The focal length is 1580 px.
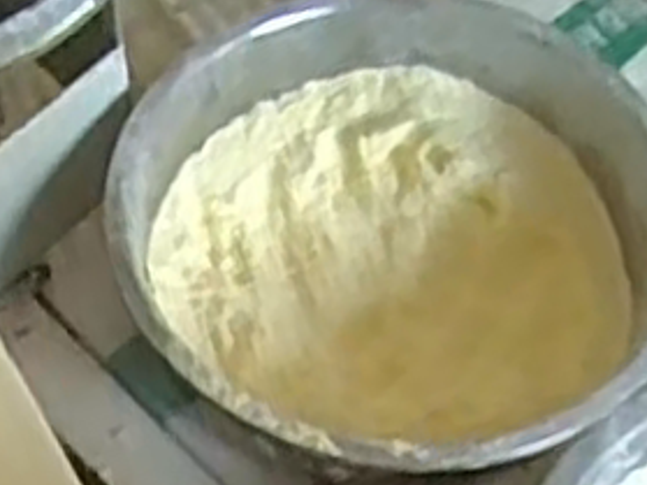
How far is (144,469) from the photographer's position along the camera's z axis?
623 millimetres

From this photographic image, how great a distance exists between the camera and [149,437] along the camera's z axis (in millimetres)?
631

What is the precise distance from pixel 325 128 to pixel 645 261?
0.150 metres

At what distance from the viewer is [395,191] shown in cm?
69.8

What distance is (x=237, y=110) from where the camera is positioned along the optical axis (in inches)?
27.30

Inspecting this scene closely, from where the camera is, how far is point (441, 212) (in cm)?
69.5

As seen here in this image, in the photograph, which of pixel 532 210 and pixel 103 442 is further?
pixel 532 210

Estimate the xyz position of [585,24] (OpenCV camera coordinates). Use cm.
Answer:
(12.7, -10.6, 78.8)

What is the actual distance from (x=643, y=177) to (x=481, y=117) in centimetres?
8.0

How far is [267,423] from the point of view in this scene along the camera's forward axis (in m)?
0.563

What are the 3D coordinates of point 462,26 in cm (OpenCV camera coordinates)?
(6.0, -9.4, 69.7)

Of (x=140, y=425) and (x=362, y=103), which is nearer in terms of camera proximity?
(x=140, y=425)

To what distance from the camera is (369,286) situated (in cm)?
68.5

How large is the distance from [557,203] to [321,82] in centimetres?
11.8

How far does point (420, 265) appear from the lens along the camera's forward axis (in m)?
0.690

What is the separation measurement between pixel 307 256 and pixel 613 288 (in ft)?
0.420

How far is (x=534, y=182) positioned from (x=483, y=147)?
27 millimetres

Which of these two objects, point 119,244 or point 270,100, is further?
point 270,100

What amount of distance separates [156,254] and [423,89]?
14.4 cm

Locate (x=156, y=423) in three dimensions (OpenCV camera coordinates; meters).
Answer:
(-0.069, 0.075, 0.652)

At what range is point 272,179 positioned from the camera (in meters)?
0.698
